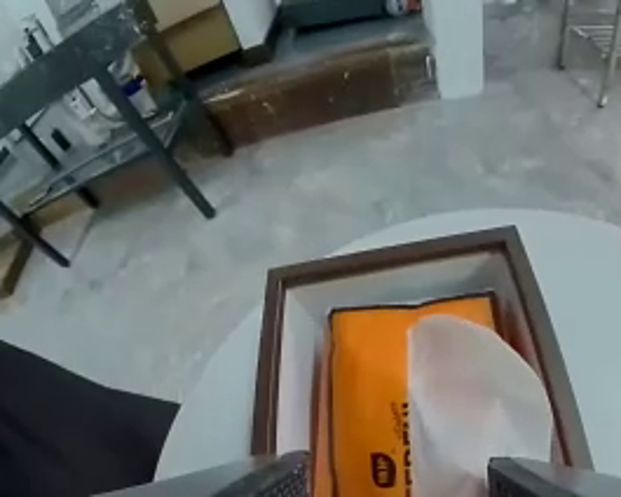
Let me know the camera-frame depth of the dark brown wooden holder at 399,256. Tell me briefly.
0.16 m.
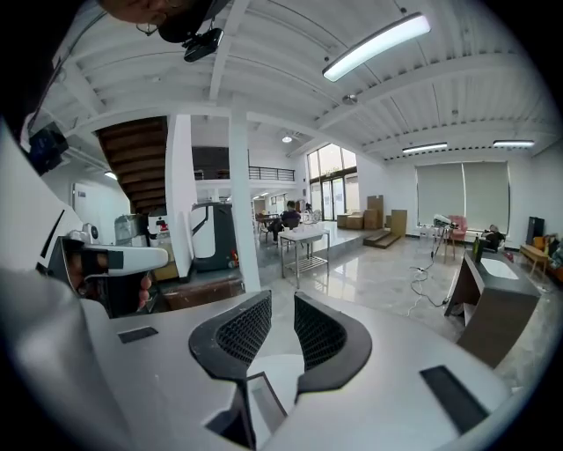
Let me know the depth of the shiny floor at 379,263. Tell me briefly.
2.25 m.
